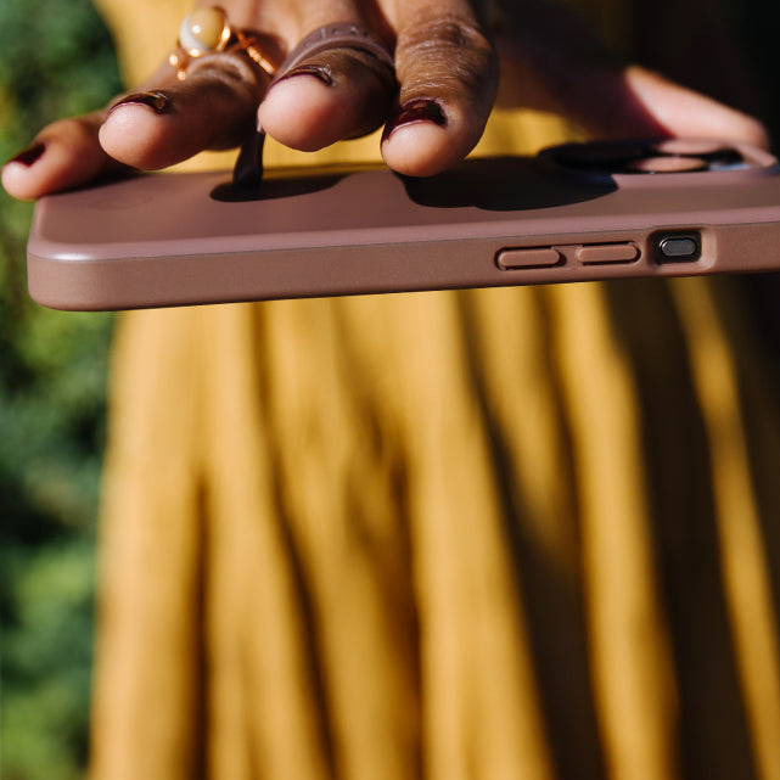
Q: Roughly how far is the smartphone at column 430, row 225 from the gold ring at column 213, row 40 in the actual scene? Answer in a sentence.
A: distance from the smartphone at column 430, row 225 to the gold ring at column 213, row 40 is roughly 5.5 cm
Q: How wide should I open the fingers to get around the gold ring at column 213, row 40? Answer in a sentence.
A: To grasp the gold ring at column 213, row 40, the gripper must open about 1.9 cm.
